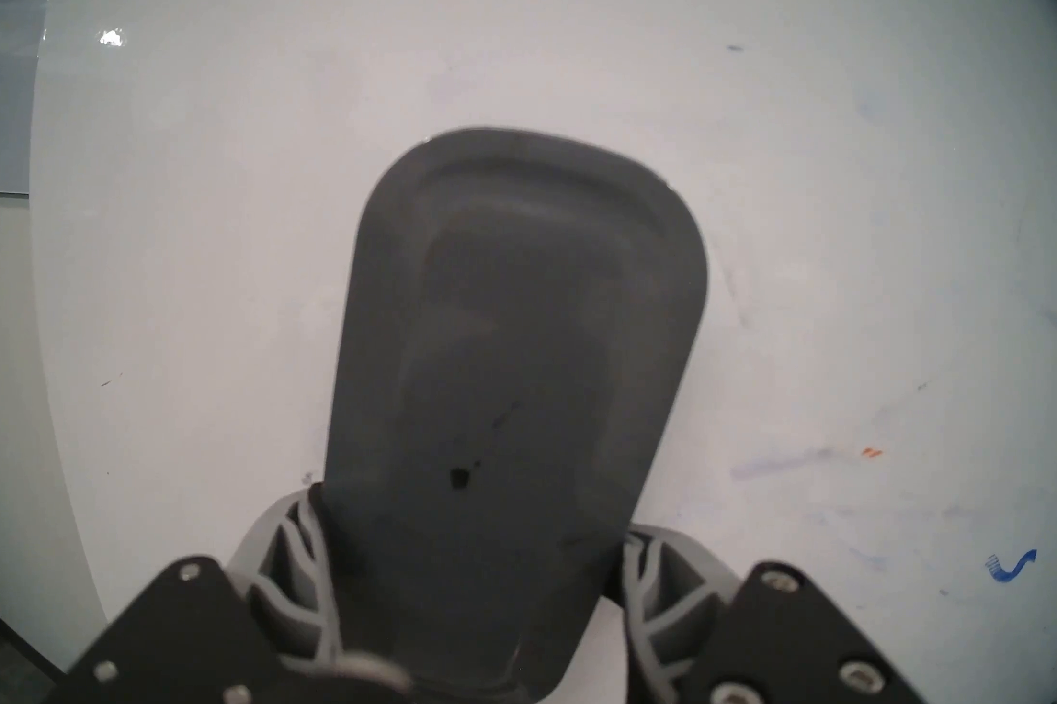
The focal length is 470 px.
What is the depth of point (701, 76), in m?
0.078
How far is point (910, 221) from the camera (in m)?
0.077
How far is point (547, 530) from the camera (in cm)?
9.2
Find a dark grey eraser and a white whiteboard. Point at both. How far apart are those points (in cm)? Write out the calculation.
Dark grey eraser: at (517, 401), depth ≈ 8.6 cm
White whiteboard: at (808, 162), depth ≈ 7.9 cm
Gap across the image ≈ 7.0 cm
Depth gap = 8.6 - 7.9 = 0.7 cm
Total distance = √(gap across the image² + depth gap²) = √(7.0² + 0.7²) = 7.0 cm
